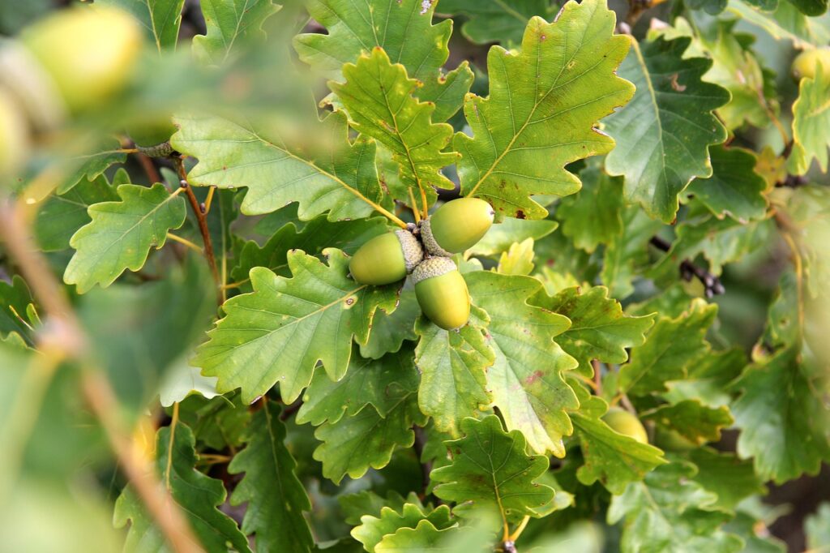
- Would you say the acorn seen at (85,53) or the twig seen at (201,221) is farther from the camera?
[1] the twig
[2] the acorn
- 1
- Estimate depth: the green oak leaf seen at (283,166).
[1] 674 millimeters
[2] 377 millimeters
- 2
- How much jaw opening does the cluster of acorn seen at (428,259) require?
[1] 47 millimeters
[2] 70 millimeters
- 1
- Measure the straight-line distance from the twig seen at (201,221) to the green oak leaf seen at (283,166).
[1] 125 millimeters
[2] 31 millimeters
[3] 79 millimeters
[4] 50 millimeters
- 4
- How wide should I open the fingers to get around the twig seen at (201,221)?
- 3 millimeters
